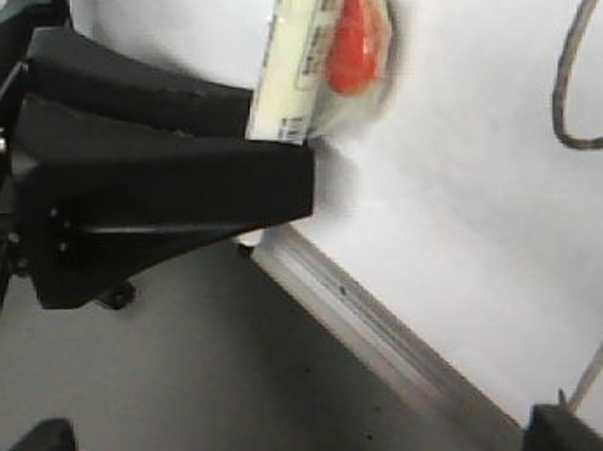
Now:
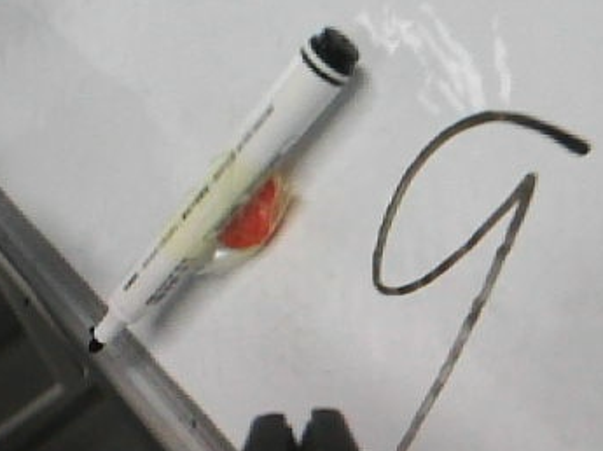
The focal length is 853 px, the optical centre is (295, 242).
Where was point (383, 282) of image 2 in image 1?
[570, 133]
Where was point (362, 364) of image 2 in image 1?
[550, 234]
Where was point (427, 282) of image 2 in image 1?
out of view
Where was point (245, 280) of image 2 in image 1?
[373, 133]
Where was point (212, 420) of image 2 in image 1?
[363, 287]
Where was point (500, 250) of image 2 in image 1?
out of view
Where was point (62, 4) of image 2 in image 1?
out of view
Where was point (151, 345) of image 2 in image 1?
hidden
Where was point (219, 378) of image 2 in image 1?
[365, 245]
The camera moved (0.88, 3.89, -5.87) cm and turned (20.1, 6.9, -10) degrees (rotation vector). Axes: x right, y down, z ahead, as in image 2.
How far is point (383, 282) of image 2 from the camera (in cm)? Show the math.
Same point in image 1: (570, 133)
Lens distortion: small
With the camera's turn undone = (570, 133) rotated by (-20.1, -6.9, 10) degrees = (454, 475)
Disparity in y = 475 - 282 = 193 px
Pixels from centre = 475 - 242 = 233 px
Depth = (focal length * move down - pixels from centre * move ahead) / disparity = (853 * 3.89 - 233 * (-5.87)) / 193 = (3318.17 - (-1367.71)) / 193 = 4685.88 / 193 = 24.3 cm
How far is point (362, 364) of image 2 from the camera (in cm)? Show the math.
Same point in image 1: (550, 234)
Lens distortion: small
With the camera's turn undone = (550, 234) rotated by (-20.1, -6.9, 10) degrees = (425, 578)
Disparity in y = 578 - 364 = 214 px
Pixels from centre = 578 - 242 = 336 px
Depth = (focal length * move down - pixels from centre * move ahead) / disparity = (853 * 3.89 - 336 * (-5.87)) / 214 = (3318.17 - (-1972.32)) / 214 = 5290.49 / 214 = 24.7 cm
